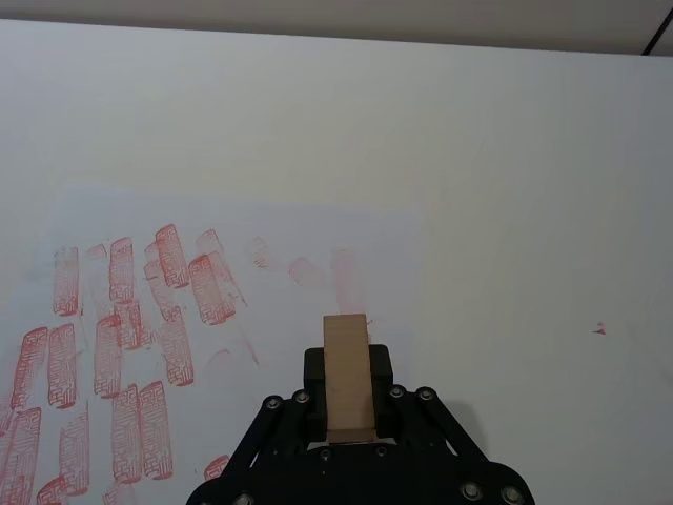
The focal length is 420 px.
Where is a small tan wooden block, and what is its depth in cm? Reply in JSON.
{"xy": [351, 423], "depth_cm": 14.6}
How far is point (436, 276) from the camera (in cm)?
20.9
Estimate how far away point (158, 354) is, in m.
0.198
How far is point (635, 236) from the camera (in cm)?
21.1
